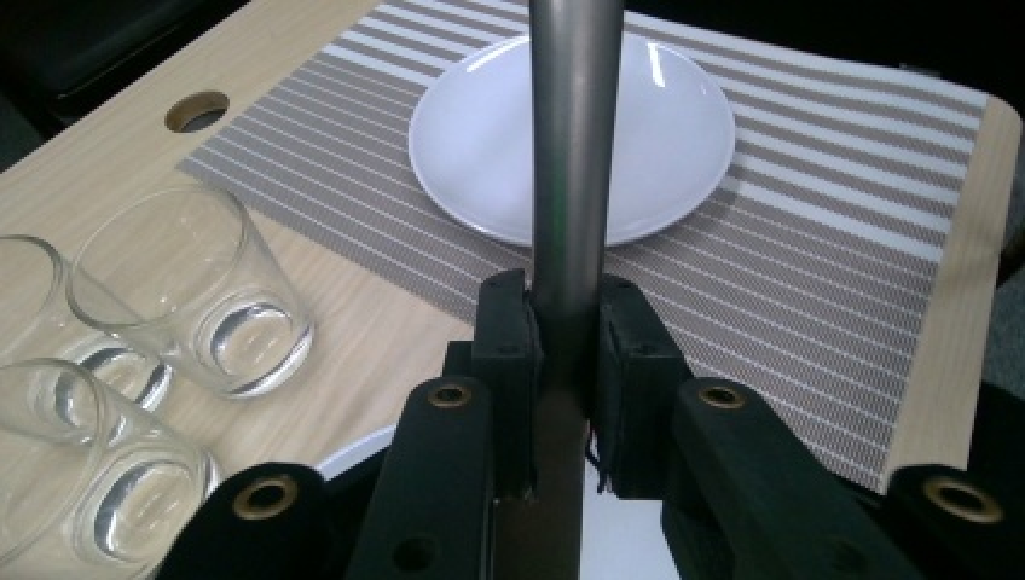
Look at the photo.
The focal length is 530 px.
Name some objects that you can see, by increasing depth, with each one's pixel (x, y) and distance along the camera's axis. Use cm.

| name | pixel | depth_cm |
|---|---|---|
| clear drinking glass | [93, 484] | 16.8 |
| white plate | [620, 540] | 20.6 |
| clear drinking glass | [184, 274] | 27.2 |
| striped placemat | [806, 279] | 27.4 |
| white plate | [470, 141] | 34.4 |

